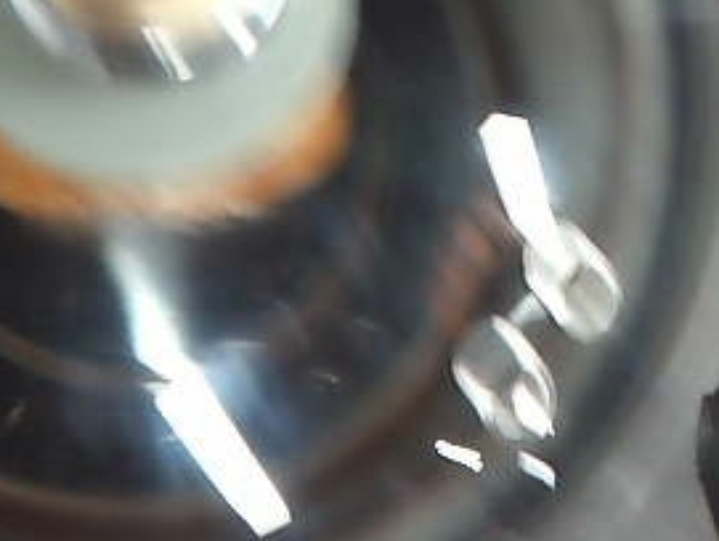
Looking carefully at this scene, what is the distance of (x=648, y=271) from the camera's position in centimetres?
24.8

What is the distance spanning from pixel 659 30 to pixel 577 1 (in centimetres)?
2.8

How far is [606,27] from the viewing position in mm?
269

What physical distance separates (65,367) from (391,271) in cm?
9.1

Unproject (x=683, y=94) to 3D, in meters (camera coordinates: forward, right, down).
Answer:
(0.254, 0.067, -0.037)

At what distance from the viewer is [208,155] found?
201 mm

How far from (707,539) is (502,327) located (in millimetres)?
124

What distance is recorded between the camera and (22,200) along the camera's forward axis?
286mm

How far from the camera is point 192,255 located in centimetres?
33.1

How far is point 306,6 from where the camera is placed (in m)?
0.200

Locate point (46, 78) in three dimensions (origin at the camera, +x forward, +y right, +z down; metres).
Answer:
(0.193, -0.051, -0.031)

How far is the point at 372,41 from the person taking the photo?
0.338 meters

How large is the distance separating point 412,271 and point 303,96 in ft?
0.431

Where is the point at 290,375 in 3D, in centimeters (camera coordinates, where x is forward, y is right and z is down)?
(32.3, -1.8, 2.8)

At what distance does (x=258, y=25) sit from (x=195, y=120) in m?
0.021

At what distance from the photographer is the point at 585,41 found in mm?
279

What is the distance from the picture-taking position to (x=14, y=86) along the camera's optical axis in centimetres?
19.4
